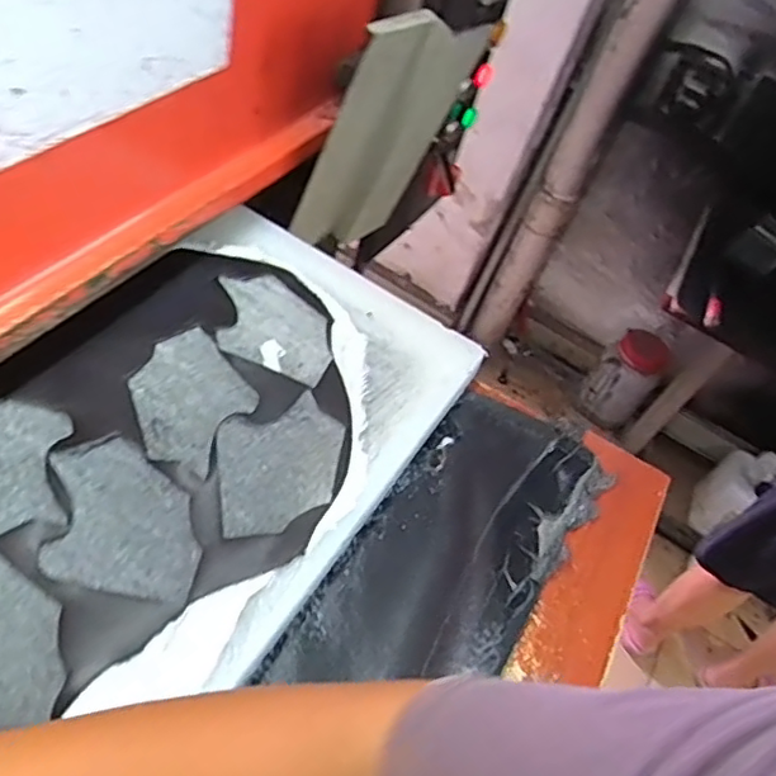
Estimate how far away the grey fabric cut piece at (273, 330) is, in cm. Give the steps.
Edges: (219, 281), (327, 325)
True size ≈ 10.8 cm
Size in pixels = √((327 - 219)² + (325 - 281)²) = 117 px
Focal length ≈ 710 px
Depth = focal length · true size / size in pixels = 710 · 10.8 / 117 = 65.5 cm
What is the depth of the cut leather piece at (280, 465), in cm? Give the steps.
Edges: (310, 392), (225, 536)
True size ≈ 13.2 cm
Size in pixels = √((310 - 225)² + (536 - 392)²) = 167 px
Depth = focal length · true size / size in pixels = 710 · 13.2 / 167 = 56.1 cm
